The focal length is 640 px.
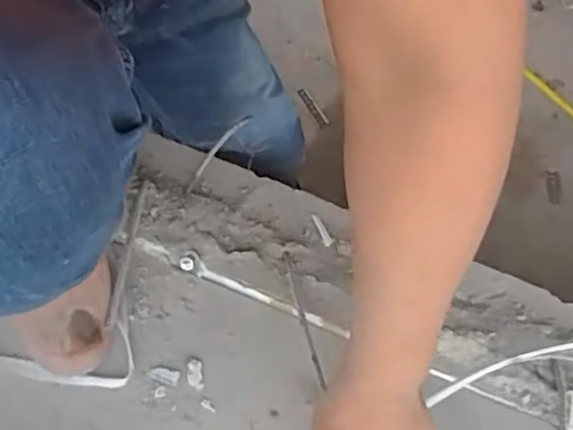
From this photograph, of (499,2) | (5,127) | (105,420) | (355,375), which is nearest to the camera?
(5,127)

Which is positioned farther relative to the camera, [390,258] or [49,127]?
[390,258]

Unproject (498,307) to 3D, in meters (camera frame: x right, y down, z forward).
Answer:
(0.213, 0.093, 0.651)

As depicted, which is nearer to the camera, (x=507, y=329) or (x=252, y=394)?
(x=252, y=394)

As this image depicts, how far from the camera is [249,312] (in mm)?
605

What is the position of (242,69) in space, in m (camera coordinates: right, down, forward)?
(-0.046, -0.152, 0.669)

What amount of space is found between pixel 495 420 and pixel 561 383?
0.076m

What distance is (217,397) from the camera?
0.571 metres

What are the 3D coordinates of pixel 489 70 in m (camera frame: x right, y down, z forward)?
(0.087, -0.062, 0.279)

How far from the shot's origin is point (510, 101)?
296 millimetres

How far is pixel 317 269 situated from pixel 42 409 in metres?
0.285

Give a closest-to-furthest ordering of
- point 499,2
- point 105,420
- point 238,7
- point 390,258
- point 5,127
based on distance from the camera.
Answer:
point 5,127 < point 499,2 < point 390,258 < point 105,420 < point 238,7

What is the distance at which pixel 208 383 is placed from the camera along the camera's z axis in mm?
575

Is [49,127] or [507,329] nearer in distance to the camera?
[49,127]

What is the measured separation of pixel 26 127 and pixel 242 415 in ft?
1.366

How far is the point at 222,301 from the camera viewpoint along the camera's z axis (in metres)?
0.609

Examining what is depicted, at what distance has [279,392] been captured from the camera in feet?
1.893

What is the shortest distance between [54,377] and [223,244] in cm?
19.9

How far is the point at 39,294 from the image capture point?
0.255m

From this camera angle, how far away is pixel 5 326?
577mm

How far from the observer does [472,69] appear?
0.902ft

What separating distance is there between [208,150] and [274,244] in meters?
0.124

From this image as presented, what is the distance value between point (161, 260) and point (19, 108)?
1.411 ft
